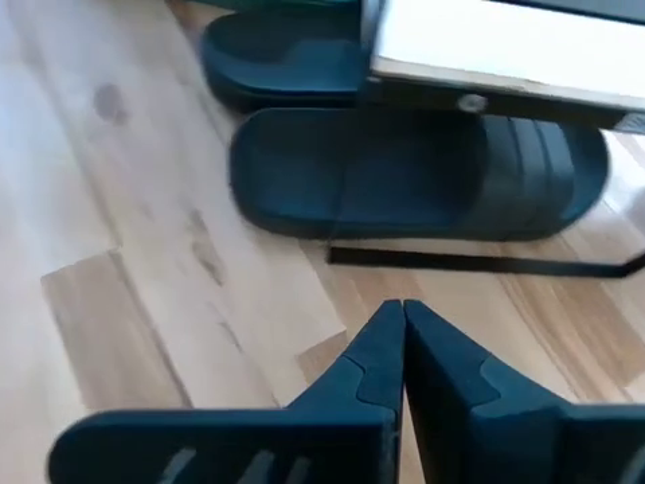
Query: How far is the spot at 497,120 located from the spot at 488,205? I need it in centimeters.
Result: I get 4.8 centimeters.
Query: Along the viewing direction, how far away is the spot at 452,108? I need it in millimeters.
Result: Approximately 142 millimeters.
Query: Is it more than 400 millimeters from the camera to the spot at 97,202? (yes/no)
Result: no
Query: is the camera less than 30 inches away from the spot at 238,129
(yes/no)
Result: yes
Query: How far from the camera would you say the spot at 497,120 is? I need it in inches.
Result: Depth: 9.3 inches.
